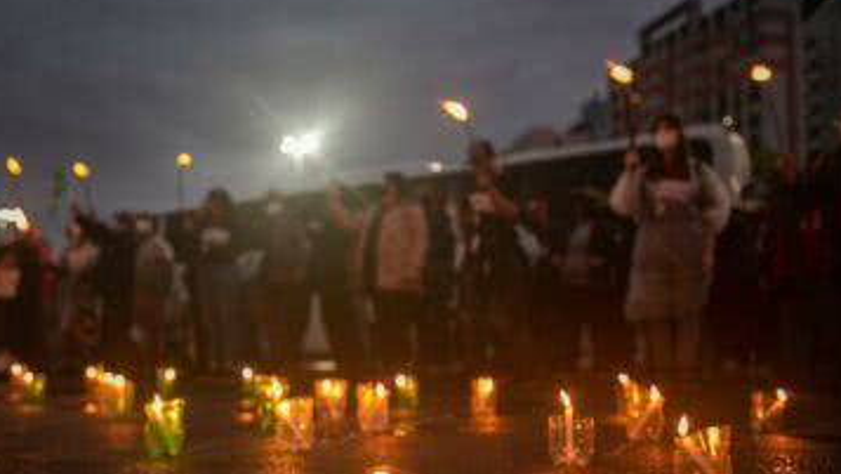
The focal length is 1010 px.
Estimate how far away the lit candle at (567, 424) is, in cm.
452.3
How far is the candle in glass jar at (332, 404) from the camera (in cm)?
615.6
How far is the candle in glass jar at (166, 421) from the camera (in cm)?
503.9
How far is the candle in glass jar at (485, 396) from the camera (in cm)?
707.0
